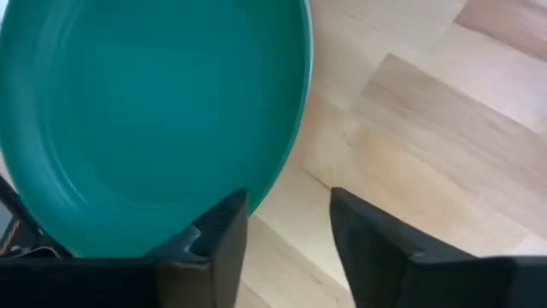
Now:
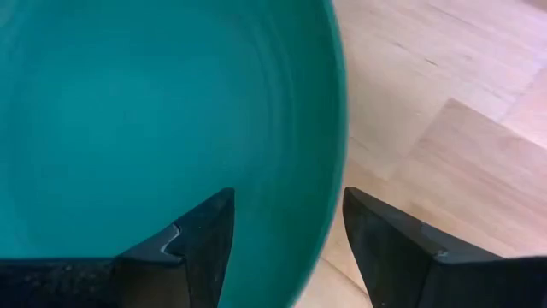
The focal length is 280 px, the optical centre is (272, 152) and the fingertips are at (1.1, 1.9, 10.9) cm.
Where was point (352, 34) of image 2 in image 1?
[323, 9]
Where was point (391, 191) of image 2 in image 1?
[349, 118]
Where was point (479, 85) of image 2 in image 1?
[407, 42]
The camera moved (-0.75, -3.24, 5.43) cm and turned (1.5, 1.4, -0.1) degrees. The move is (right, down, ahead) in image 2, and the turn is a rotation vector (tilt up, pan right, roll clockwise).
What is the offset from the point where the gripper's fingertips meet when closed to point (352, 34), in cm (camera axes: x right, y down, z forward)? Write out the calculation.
Match in image 1: (323, 9)
Lens distortion: small
Corrected for the turn = (323, 9) rotated by (-1.5, -1.4, 0.1) degrees = (316, 19)
Parallax in x = 316 - 352 = -36 px
Pixels from centre = 316 - 272 = 44 px
Depth = (focal length × move right - pixels from centre × move ahead) / parallax = (280 × (-0.75) - 44 × 5.43) / (-36) = (-210 - 238.92) / (-36) = -448.92 / (-36) = 12.5 cm
Right of the camera = (x - centre x) × depth / focal length = (352 - 272) × 12.5 / 280 = 3.6 cm
Down from the camera = (y - centre y) × depth / focal length = (34 - 152) × 12.5 / 280 = -5.3 cm
Offset = (right, down, depth) - fingertips = (3.6, -5.3, 12.5) - (1.1, 1.9, 10.9) = (2.5, -7.2, 1.6) cm
If I closed now, would that point be between the fingertips? no
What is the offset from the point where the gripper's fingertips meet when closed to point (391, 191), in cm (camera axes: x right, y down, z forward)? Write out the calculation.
Match in image 1: (349, 118)
Lens distortion: small
Corrected for the turn = (349, 118) rotated by (-1.5, -1.4, 0.1) degrees = (342, 126)
Parallax in y = 126 - 191 = -65 px
Pixels from centre = 126 - 152 = -26 px
Depth = (focal length × move down - pixels from centre × move ahead) / parallax = (280 × (-3.24) - (-26) × 5.43) / (-65) = (-907.2 - (-141.18)) / (-65) = -766.02 / (-65) = 11.8 cm
Right of the camera = (x - centre x) × depth / focal length = (391 - 272) × 11.8 / 280 = 5.0 cm
Down from the camera = (y - centre y) × depth / focal length = (191 - 152) × 11.8 / 280 = 1.6 cm
Offset = (right, down, depth) - fingertips = (5.0, 1.6, 11.8) - (1.1, 1.9, 10.9) = (3.9, -0.3, 0.9) cm
If I closed now, would that point be between the fingertips? maybe
